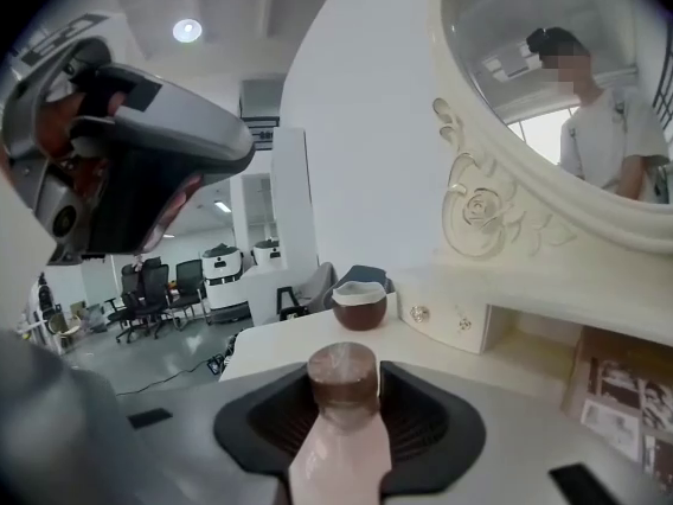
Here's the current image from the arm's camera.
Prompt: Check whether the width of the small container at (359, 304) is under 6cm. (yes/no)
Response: No

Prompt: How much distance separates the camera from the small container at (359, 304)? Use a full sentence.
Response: The small container at (359, 304) appears at a camera distance of 27.8cm.

